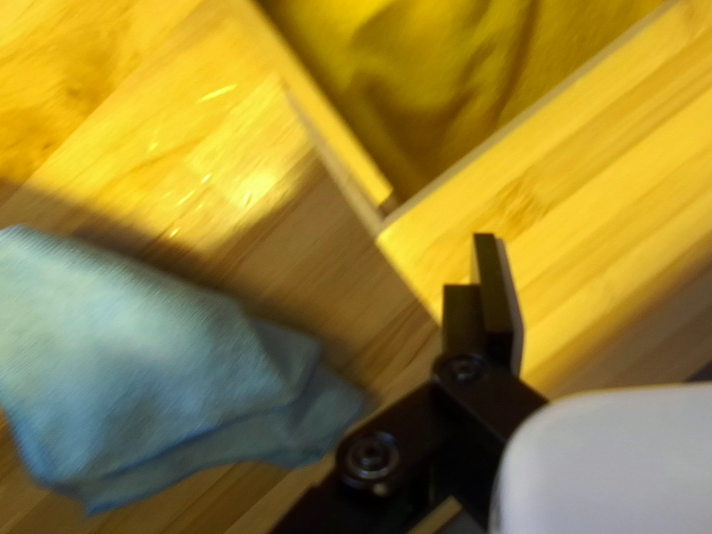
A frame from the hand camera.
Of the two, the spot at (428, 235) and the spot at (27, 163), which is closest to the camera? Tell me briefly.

The spot at (428, 235) is nearer.

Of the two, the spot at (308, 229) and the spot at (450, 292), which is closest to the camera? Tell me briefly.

The spot at (450, 292) is nearer.

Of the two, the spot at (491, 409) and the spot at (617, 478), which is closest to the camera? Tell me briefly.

The spot at (617, 478) is nearer.

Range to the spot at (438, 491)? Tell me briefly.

10.1 centimeters from the camera.

